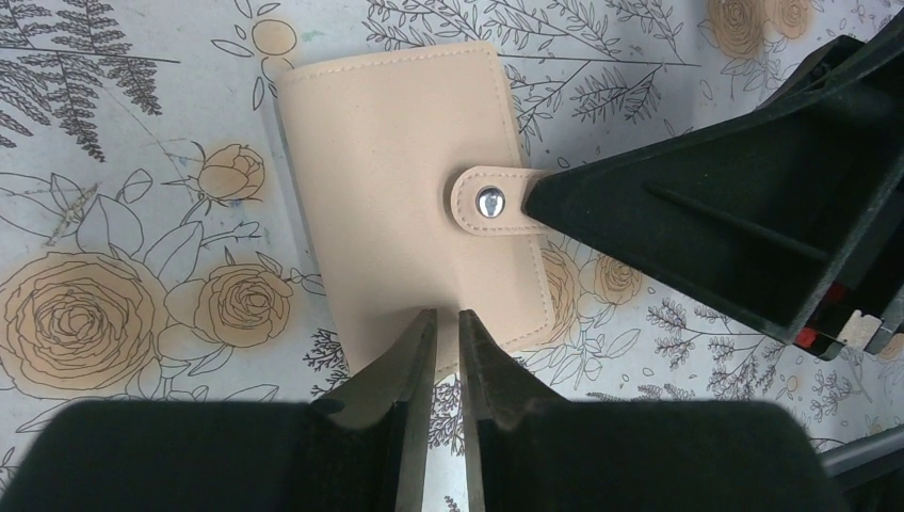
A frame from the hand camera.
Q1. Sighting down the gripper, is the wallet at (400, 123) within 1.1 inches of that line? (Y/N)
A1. N

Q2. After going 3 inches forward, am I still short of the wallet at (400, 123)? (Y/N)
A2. N

